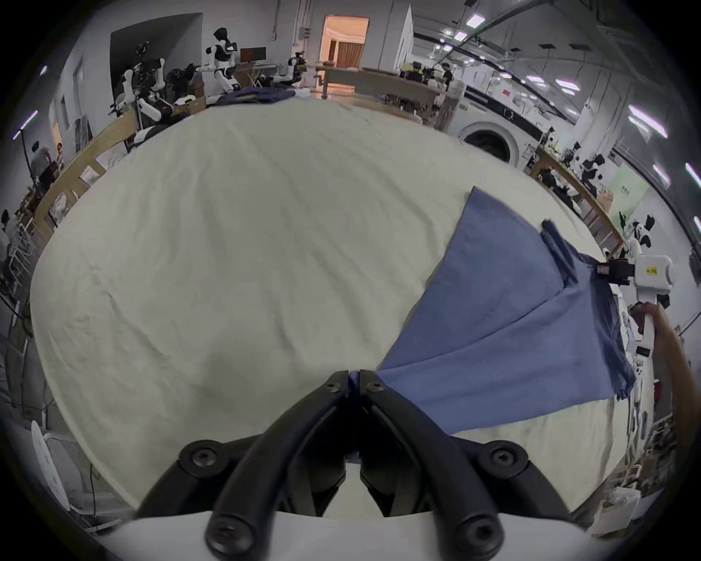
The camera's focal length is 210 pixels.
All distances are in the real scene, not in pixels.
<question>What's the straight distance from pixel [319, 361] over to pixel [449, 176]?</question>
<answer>40.0 cm.</answer>
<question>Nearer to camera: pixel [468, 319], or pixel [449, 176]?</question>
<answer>Pixel [468, 319].</answer>
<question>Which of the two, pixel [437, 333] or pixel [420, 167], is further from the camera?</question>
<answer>Pixel [420, 167].</answer>
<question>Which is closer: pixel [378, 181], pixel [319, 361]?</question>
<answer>Pixel [319, 361].</answer>
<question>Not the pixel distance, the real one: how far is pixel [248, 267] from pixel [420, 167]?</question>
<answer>34.5 cm.</answer>
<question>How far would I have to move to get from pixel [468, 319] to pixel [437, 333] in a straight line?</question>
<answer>4.0 cm.</answer>
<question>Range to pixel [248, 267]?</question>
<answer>16.7 cm.</answer>
